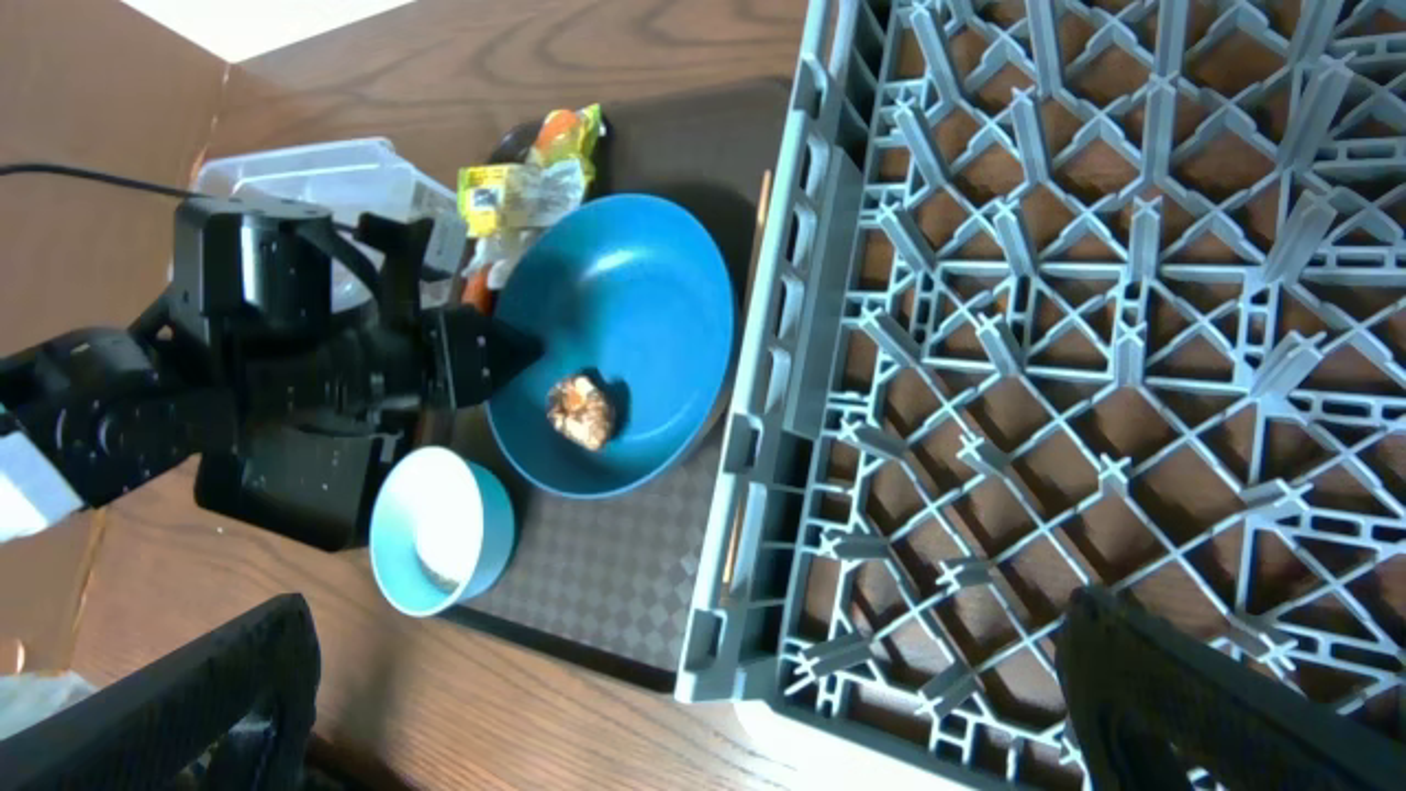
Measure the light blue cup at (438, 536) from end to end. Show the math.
Actual size ≈ 12.6 cm
Endpoints: (402, 609), (475, 463)
Apparent size = √((475 − 402)² + (609 − 463)²) = 163 px
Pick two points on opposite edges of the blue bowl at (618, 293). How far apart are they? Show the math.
Actual size ≈ 20.3 cm
Endpoints: (601, 494), (623, 196)
Apparent size = √((623 − 601)² + (494 − 196)²) = 299 px
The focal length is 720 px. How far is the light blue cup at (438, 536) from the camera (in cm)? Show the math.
Distance from the camera = focal length × actual size ÷ apparent size = 720 × 12.6 ÷ 163 = 55.7 cm
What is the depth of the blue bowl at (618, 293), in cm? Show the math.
Distance from the camera = focal length × actual size ÷ apparent size = 720 × 20.3 ÷ 299 = 48.9 cm
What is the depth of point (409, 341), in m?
0.440
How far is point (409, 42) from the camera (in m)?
0.749
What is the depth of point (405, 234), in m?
0.444
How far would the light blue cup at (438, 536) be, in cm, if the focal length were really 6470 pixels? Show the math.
Distance from the camera = focal length × actual size ÷ apparent size = 6470 × 12.6 ÷ 163 = 500.1 cm
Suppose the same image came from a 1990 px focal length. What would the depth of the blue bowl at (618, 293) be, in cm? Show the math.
Distance from the camera = focal length × actual size ÷ apparent size = 1990 × 20.3 ÷ 299 = 135.1 cm
